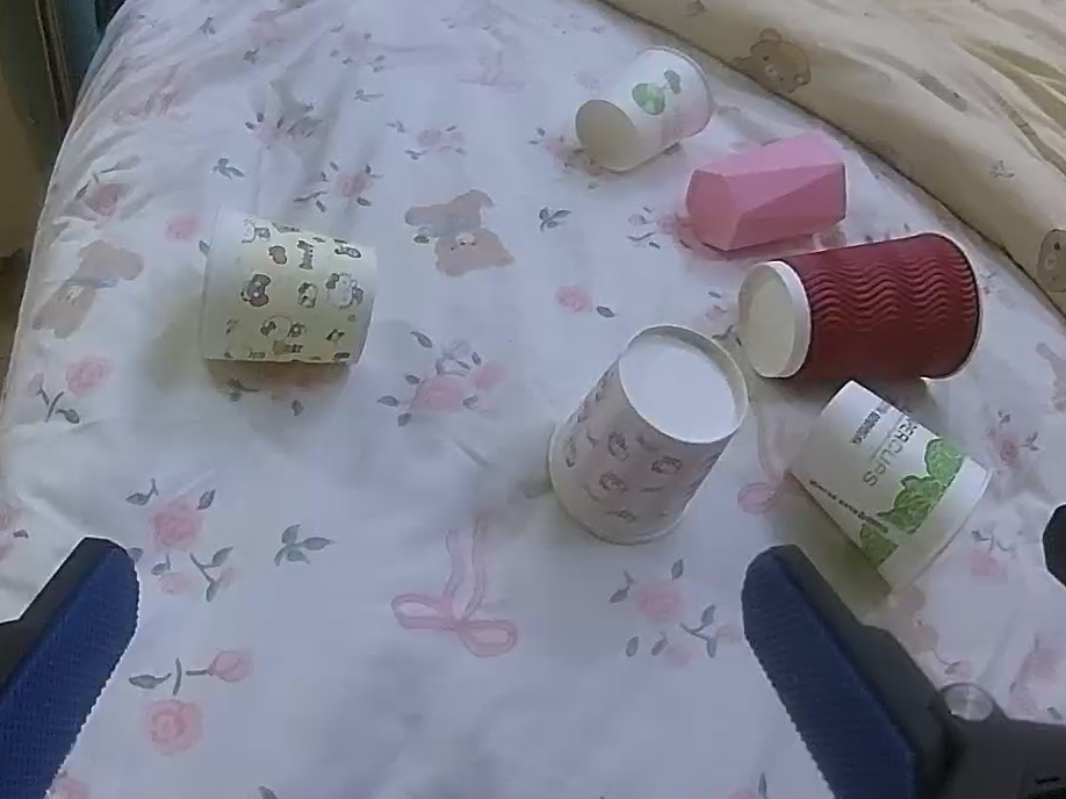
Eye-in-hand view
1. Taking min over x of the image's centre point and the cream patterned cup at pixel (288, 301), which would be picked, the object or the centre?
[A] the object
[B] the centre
A
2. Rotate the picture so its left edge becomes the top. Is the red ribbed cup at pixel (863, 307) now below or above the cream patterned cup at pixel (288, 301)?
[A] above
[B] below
B
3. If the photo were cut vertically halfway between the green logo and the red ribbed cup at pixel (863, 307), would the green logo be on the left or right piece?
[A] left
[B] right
A
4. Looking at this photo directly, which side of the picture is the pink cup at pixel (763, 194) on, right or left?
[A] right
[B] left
A
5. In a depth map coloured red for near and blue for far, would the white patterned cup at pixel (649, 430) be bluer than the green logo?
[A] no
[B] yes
A
